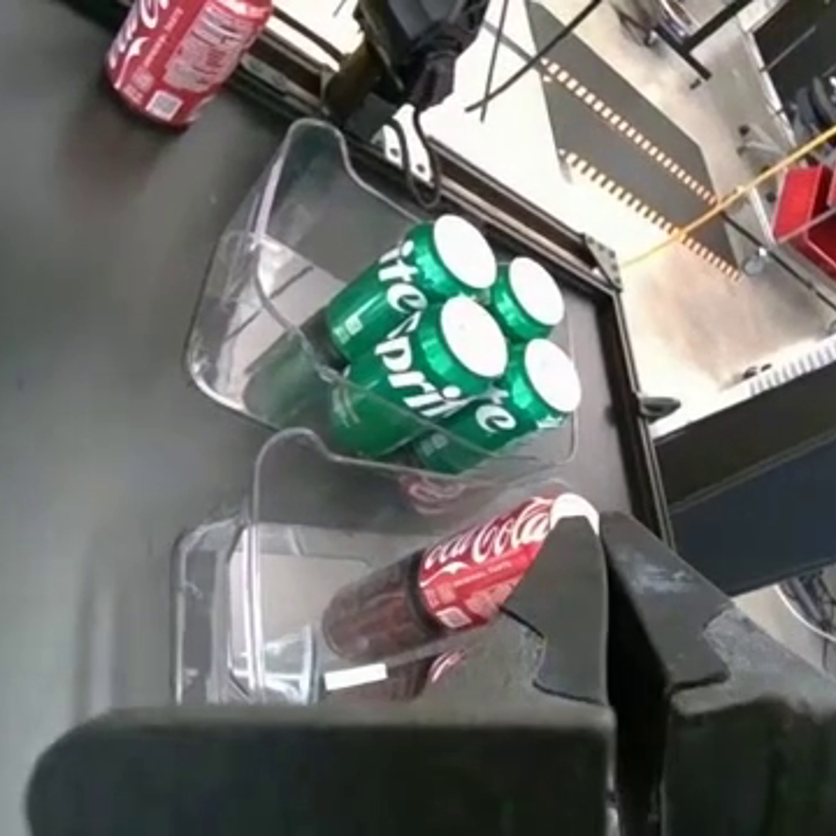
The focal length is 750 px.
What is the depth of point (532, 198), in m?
0.849
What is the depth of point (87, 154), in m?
0.469
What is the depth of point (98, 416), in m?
0.404
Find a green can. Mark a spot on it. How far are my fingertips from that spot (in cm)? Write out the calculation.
Where the fingertips would meet: pixel (585, 546), depth: about 10.9 cm
Green can: pixel (435, 363), depth: about 45.1 cm
Forward = object depth - fingertip depth = 45.1 - 10.9 = 34.2 cm
Right of the fingertips: about -5.7 cm
Down from the fingertips: about -5.2 cm
Total distance = sqrt(forward^2 + right^2 + down^2) = sqrt(34.2^2 + (-5.7)^2 + (-5.2)^2) = 35.1 cm
